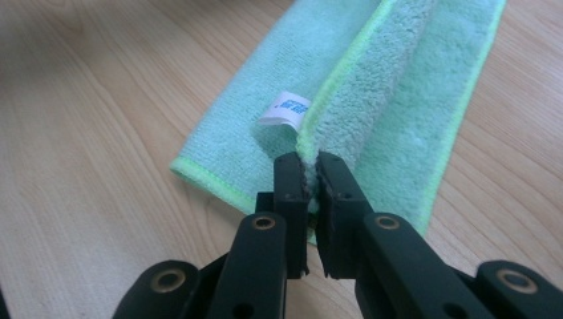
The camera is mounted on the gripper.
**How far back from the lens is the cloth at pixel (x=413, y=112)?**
15.9 cm.

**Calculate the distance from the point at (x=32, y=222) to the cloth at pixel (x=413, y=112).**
21.0 cm.

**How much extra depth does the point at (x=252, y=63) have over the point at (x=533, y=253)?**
5.2 cm.

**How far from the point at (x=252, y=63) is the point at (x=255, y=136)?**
5.4 cm.

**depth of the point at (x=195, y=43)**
19.7 cm.

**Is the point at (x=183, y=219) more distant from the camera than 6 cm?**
Yes.

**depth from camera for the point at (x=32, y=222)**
14.8 cm.

